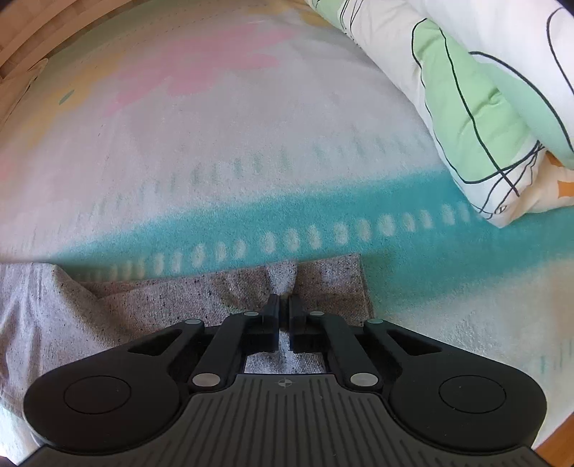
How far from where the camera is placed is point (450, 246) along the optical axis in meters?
0.19

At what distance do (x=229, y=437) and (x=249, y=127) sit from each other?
0.28 m

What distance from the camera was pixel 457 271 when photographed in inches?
7.07

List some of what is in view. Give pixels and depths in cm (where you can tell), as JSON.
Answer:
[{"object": "pants", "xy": [201, 298], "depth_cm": 16.8}, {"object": "wooden floor", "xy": [21, 32]}, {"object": "duvet", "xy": [484, 107], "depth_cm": 13.0}]

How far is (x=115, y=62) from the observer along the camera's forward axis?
0.45 m

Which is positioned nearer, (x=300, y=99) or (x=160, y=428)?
(x=160, y=428)

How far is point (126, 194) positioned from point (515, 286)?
0.39m

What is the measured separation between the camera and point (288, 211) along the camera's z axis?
21.6cm

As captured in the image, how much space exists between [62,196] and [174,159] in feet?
0.65

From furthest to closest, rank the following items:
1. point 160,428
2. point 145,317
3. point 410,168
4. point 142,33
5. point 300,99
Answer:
point 142,33, point 300,99, point 410,168, point 145,317, point 160,428

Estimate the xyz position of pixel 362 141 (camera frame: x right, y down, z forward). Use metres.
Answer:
(0.073, -0.098, 0.239)

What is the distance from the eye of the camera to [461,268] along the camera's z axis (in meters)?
0.18

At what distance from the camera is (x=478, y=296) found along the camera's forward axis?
0.17 meters

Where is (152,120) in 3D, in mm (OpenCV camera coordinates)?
(-179, -165, 301)

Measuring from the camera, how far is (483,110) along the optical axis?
13.1 centimetres

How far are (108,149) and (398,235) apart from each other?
365 mm

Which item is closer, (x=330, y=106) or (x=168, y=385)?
(x=168, y=385)

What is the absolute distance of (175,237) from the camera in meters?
0.22
